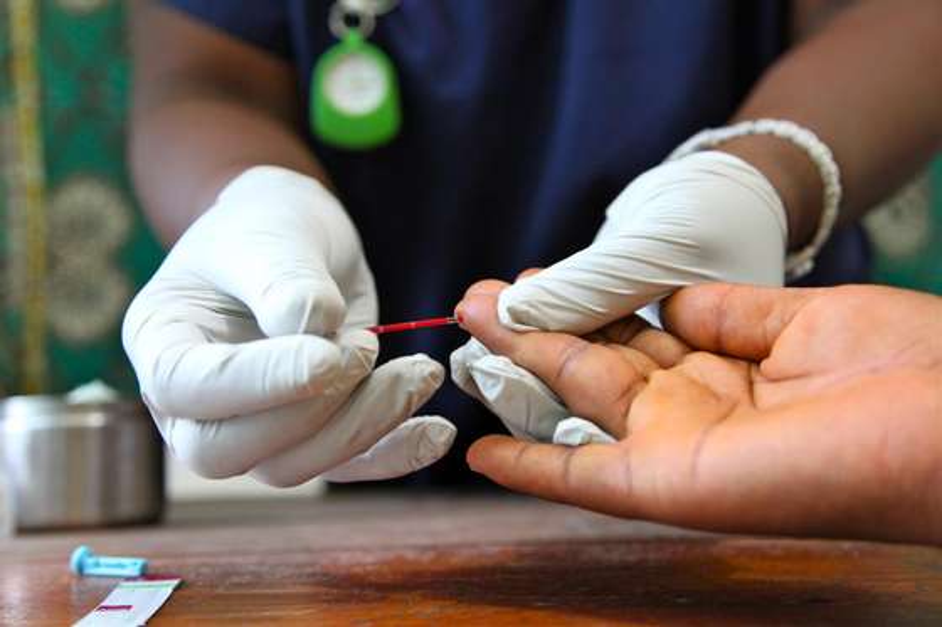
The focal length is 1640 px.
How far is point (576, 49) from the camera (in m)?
0.802
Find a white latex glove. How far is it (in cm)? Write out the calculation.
Position in the image: (633, 276)
Opposite edges: (475, 397), (761, 175)
Size in the image = sqrt((761 - 475)^2 + (397 - 175)^2) = 362 px
Real size: about 13.5 cm
Depth = focal length * real size / size in the image = 1640 * 13.5 / 362 = 61.2 cm
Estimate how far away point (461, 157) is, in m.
0.835
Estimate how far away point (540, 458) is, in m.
0.559
